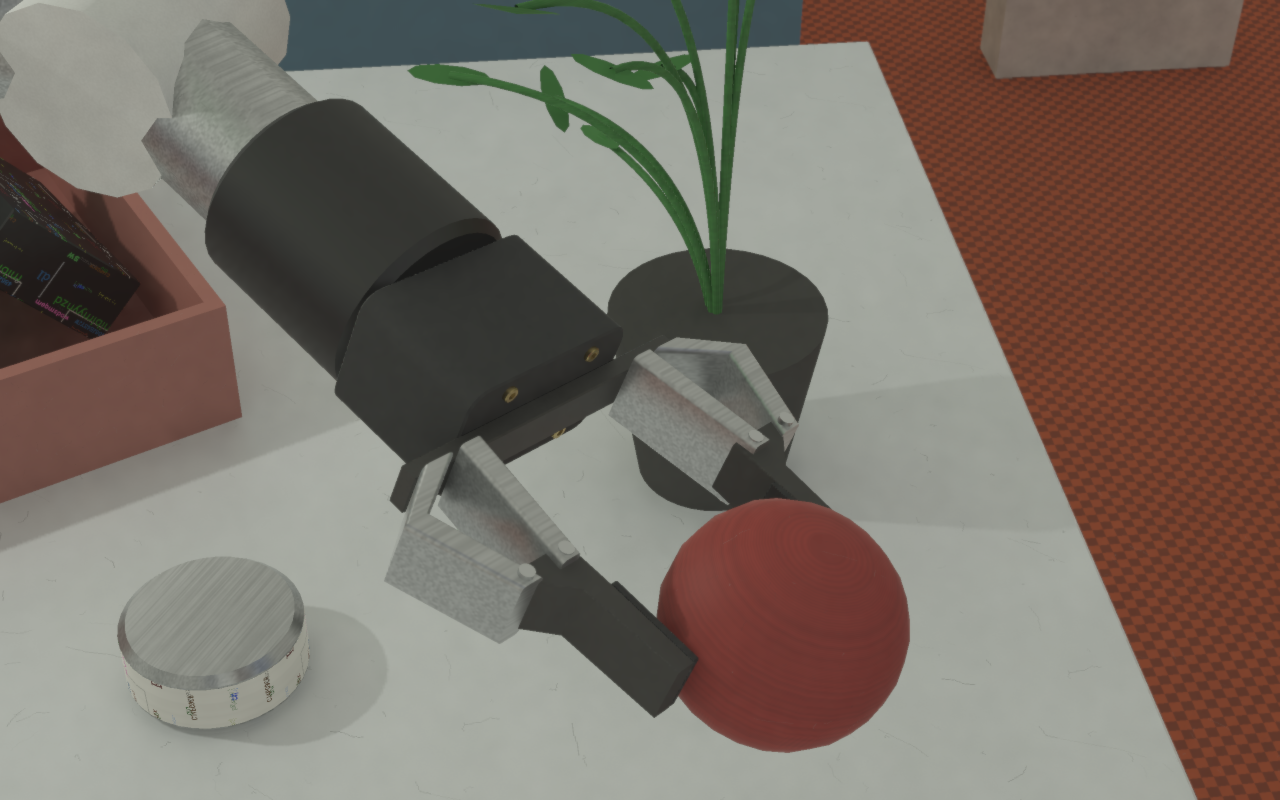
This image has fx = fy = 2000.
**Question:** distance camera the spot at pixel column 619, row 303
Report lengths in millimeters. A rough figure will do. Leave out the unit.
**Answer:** 999

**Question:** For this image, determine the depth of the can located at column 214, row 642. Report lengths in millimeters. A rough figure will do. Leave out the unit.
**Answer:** 903

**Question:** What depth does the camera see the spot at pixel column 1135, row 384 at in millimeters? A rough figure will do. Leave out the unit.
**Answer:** 2221

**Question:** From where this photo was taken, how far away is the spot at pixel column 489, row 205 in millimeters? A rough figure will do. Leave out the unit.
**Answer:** 1245

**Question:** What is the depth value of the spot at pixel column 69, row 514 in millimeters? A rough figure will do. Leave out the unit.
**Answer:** 1020

